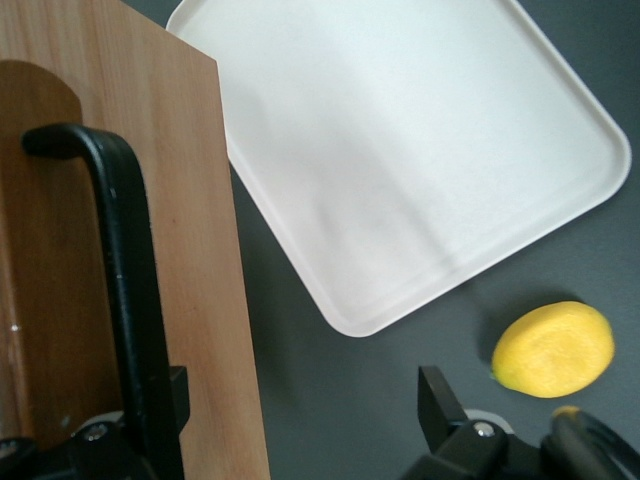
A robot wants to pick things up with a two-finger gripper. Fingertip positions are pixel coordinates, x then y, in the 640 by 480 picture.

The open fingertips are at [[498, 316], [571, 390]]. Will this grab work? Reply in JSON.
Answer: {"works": true}

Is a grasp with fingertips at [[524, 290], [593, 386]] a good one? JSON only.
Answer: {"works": true}

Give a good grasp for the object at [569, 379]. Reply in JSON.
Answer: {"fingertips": [[483, 335], [615, 330]]}

